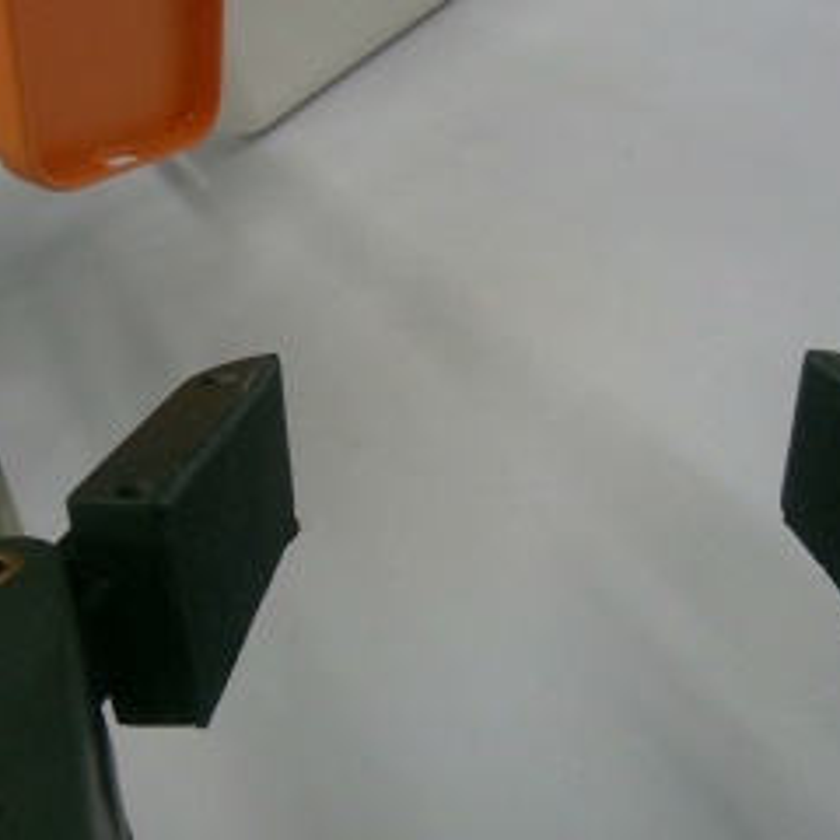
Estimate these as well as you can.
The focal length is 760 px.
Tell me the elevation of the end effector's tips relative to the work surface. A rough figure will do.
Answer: 8 cm
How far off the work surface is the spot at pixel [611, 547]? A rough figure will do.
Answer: 0 cm
